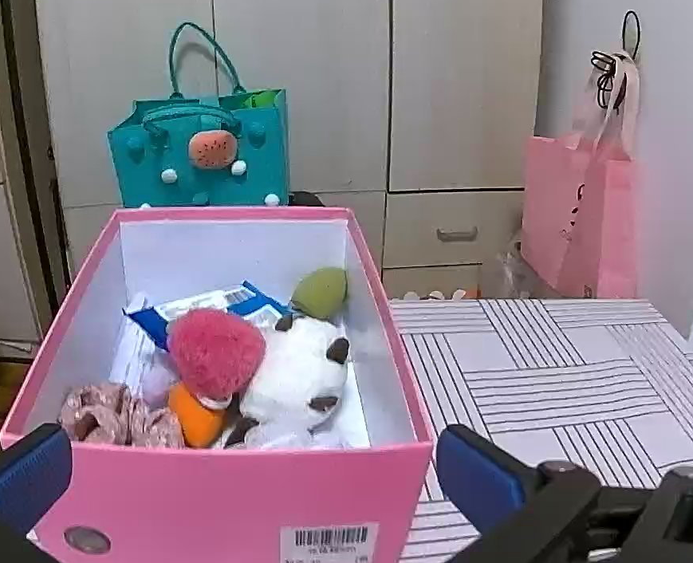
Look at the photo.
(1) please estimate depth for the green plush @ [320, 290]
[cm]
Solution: Roughly 49.9 centimeters.
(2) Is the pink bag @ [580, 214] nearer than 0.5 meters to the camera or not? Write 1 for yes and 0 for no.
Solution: 0
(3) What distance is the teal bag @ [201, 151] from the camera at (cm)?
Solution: Estimated at 93.7 centimeters.
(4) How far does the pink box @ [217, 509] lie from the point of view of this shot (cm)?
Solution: The camera is 26.2 centimeters from the pink box @ [217, 509].
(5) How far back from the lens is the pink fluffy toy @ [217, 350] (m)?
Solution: Roughly 0.371 meters from the viewpoint.
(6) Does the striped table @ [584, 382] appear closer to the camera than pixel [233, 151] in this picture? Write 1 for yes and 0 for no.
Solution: 1
